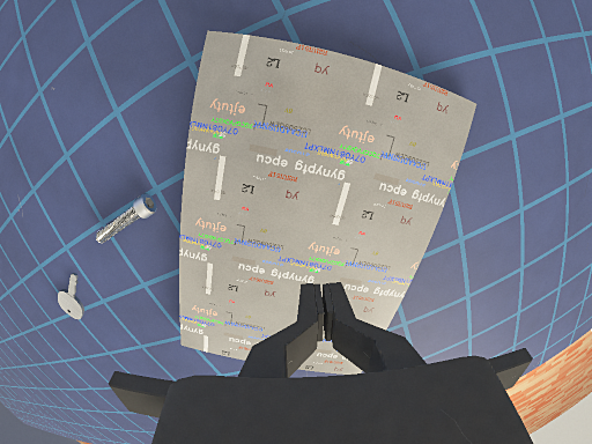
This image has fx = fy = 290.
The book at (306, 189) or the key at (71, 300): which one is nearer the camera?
The book
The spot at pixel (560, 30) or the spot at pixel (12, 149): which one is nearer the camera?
The spot at pixel (560, 30)
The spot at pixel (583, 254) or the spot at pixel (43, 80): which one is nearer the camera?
The spot at pixel (43, 80)
